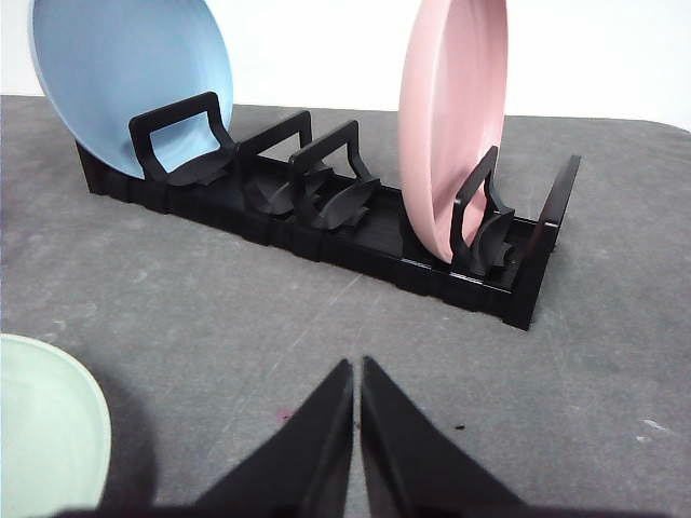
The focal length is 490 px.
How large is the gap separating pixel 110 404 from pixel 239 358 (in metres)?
0.069

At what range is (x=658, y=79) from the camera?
0.664 metres

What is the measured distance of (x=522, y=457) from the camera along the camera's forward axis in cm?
23.9

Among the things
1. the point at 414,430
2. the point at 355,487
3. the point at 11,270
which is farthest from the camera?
the point at 11,270

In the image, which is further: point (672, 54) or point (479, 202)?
point (672, 54)

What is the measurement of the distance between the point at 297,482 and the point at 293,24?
2.216 ft

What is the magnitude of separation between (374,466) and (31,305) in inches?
12.28

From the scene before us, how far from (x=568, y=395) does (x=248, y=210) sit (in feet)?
0.849

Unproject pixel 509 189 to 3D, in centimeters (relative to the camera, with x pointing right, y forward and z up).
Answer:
(15.6, 49.6, 6.9)

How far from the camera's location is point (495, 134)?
1.345 ft

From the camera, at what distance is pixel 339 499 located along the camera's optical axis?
93 millimetres

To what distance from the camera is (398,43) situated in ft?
2.157

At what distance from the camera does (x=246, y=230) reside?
0.391 metres

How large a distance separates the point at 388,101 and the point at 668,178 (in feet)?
1.194

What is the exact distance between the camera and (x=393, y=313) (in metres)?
0.326

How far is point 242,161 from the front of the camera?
0.366 metres

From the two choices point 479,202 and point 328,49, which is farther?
point 328,49

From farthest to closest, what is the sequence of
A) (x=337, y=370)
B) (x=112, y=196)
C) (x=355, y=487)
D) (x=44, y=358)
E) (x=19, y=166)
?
(x=19, y=166) > (x=112, y=196) > (x=44, y=358) > (x=355, y=487) > (x=337, y=370)

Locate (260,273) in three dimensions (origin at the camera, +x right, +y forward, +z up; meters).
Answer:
(-0.069, 0.359, -0.012)

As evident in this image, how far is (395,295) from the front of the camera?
1.127 feet

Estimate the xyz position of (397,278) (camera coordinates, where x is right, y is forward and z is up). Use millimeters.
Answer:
(30, 347, -15)

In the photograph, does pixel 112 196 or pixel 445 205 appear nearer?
pixel 445 205

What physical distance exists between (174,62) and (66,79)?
118 millimetres
